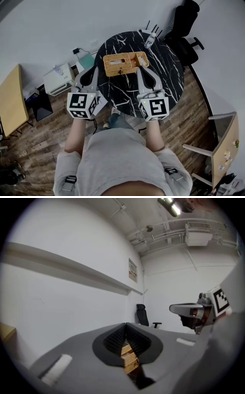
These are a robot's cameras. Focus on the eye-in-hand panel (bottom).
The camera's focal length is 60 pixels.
- viewer distance to the point at (x=123, y=288): 1.24 metres
- the point at (x=150, y=307) or the point at (x=143, y=270) farther away: the point at (x=143, y=270)
- camera depth of the point at (x=168, y=297): 1.36 metres
- far object the point at (x=133, y=293) vs the point at (x=114, y=250): the point at (x=133, y=293)
- estimated depth of the point at (x=134, y=298): 1.38 metres
